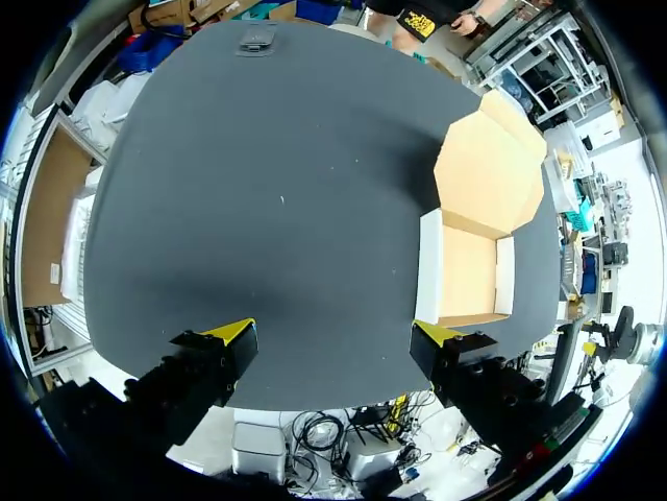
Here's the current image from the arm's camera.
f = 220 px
What's the spatial distance between the surface at column 183, row 207 and the surface at column 441, row 366 (cm)?
Answer:
27.0 centimeters.
What's the spatial distance between the surface at column 303, row 231 and the surface at column 301, row 114 (cm)?
Answer:
16.5 centimeters.
What's the spatial distance between the surface at column 250, row 280 and the surface at column 459, row 336 (cm)?
Answer:
20.1 centimeters.
